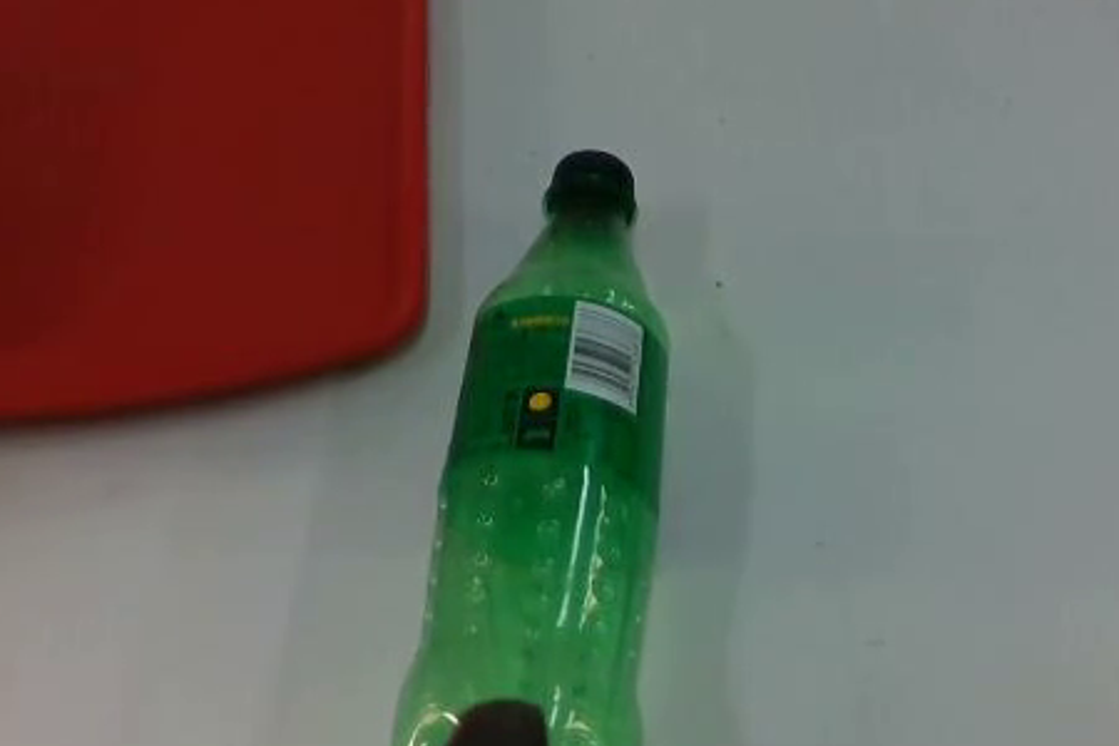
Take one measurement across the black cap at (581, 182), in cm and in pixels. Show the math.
Physical size ≈ 2.7 cm
Endpoints: (552, 179), (631, 189)
Size in pixels = √((631 - 552)² + (189 - 179)²) = 80 px
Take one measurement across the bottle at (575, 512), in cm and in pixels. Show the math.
Physical size ≈ 5.9 cm
Endpoints: (442, 496), (654, 522)
Size in pixels = √((654 - 442)² + (522 - 496)²) = 214 px
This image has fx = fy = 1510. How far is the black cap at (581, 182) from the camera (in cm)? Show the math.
Depth = focal length · physical size / size in pixels = 1510 · 2.7 / 80 = 51.0 cm
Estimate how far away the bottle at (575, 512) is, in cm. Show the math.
Depth = focal length · physical size / size in pixels = 1510 · 5.9 / 214 = 41.6 cm
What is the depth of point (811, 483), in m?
0.47
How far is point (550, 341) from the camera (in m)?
0.44
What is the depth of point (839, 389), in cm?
49.9
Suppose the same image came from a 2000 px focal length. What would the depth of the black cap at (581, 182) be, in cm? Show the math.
Depth = focal length · physical size / size in pixels = 2000 · 2.7 / 80 = 67.5 cm
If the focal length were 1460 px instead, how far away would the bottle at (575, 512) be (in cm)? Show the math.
Depth = focal length · physical size / size in pixels = 1460 · 5.9 / 214 = 40.3 cm
